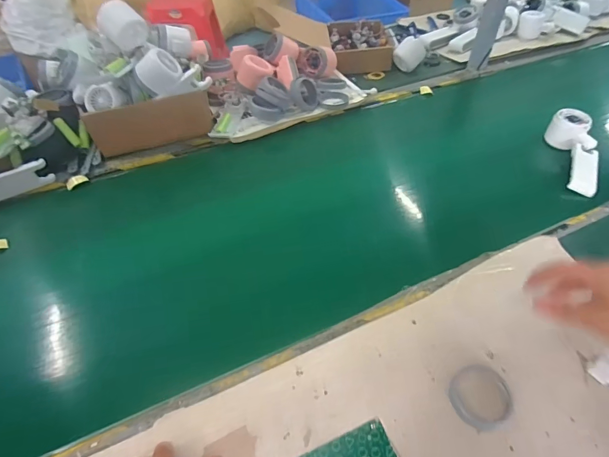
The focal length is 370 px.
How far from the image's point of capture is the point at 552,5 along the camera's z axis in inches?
38.99

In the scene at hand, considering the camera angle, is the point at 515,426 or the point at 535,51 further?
the point at 535,51

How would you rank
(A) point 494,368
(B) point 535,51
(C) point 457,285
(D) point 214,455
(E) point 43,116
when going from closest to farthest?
(D) point 214,455 < (A) point 494,368 < (C) point 457,285 < (E) point 43,116 < (B) point 535,51

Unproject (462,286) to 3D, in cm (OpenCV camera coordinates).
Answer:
(19.7, 7.2, 43.9)

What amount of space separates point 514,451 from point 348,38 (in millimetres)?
868

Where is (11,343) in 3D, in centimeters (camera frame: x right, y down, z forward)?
(-52.8, 20.8, 69.6)

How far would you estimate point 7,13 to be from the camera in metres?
2.04

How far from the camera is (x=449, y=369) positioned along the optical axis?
0.37 meters

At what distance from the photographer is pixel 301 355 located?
393 mm

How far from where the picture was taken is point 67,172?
62.2 centimetres

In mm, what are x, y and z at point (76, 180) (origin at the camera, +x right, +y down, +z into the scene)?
(-363, -76, 611)

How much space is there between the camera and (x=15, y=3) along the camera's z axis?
201.9 centimetres

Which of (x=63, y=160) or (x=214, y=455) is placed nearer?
(x=214, y=455)

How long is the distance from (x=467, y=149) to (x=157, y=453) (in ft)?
3.05

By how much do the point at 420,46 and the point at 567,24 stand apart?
1.552 feet

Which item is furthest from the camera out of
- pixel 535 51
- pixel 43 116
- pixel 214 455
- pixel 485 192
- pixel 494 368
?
pixel 535 51

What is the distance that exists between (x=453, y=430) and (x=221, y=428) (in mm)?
221

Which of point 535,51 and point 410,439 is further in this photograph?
point 535,51

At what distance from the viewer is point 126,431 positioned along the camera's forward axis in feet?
1.19

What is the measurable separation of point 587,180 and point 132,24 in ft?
2.53

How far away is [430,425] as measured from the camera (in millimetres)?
341

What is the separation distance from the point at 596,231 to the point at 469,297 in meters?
0.24

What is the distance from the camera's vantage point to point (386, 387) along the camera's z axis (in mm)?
366
